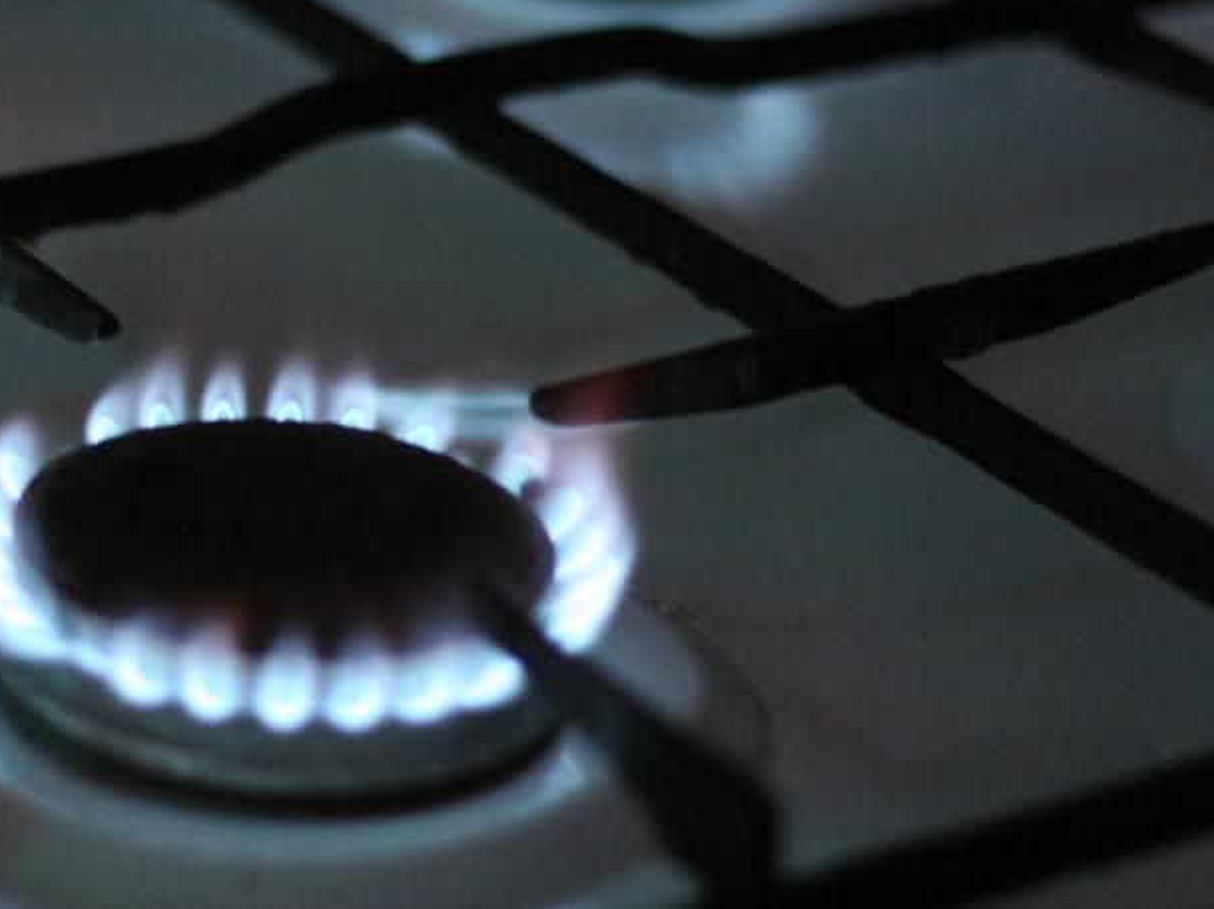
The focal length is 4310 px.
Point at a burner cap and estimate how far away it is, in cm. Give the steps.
Pixel: (280, 606)
Edges: (24, 559), (547, 702)
Size in the image = √((547 - 24)² + (702 - 559)²) = 542 px
True size ≈ 7.5 cm
Depth = focal length × true size / size in the image = 4310 × 7.5 / 542 = 59.6 cm
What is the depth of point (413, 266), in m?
0.741
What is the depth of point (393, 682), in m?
0.591
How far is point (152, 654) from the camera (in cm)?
59.1
